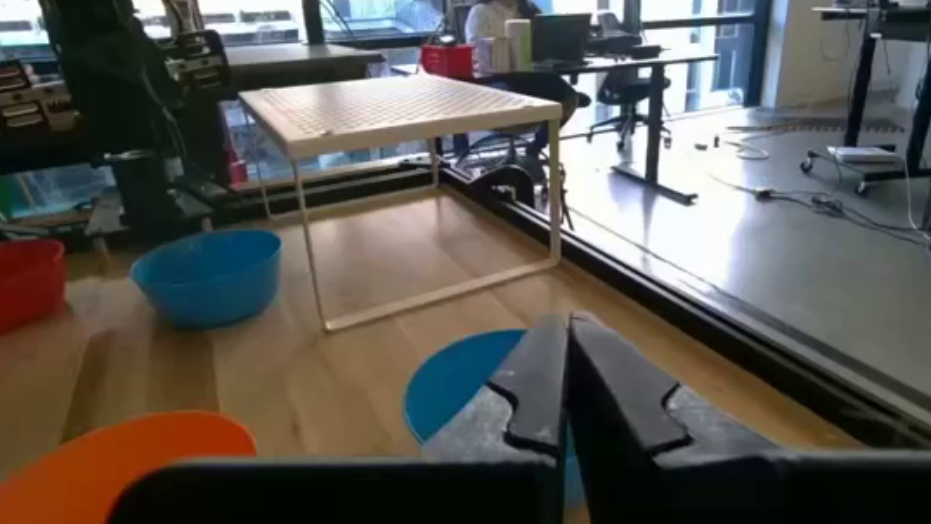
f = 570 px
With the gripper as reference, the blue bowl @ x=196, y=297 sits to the left.
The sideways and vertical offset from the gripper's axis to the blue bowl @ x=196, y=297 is 26 centimeters to the left and 14 centimeters down.
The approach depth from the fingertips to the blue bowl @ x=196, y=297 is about 30 centimeters.
